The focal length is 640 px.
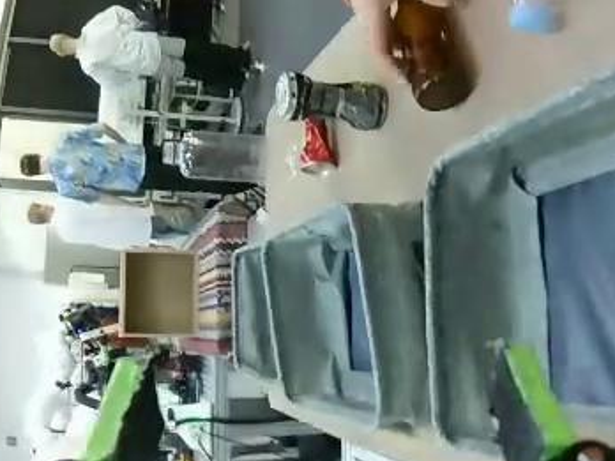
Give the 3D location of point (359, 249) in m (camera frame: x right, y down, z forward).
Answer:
(0.047, 0.018, 0.568)

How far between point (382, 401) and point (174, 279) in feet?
8.022

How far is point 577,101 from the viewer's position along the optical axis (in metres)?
0.341

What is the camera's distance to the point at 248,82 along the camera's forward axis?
195.86 inches

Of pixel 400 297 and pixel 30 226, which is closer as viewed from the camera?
pixel 400 297

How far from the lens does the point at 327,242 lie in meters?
0.838

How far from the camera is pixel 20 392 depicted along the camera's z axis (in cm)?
593.3

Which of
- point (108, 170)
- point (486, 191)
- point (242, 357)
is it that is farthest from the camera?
point (108, 170)

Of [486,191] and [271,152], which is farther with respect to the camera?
[271,152]

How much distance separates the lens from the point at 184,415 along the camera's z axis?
2509 mm

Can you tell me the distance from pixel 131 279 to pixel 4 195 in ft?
12.689

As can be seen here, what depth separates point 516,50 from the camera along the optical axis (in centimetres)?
50.8

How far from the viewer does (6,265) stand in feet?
19.488

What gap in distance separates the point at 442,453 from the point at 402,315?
0.159 meters

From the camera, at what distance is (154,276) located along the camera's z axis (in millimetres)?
2877

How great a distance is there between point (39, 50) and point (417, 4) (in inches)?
253.52

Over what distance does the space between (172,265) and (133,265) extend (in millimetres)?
182

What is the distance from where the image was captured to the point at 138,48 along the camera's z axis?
15.774ft

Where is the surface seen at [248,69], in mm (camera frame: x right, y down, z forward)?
(-481, -1292, 4980)

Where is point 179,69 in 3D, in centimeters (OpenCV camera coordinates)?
(-104.4, -129.4, 495.1)

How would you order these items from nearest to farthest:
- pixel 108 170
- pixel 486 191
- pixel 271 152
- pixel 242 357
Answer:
pixel 486 191 → pixel 242 357 → pixel 271 152 → pixel 108 170

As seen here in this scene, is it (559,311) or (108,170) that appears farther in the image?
(108,170)

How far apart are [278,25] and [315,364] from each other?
3716mm
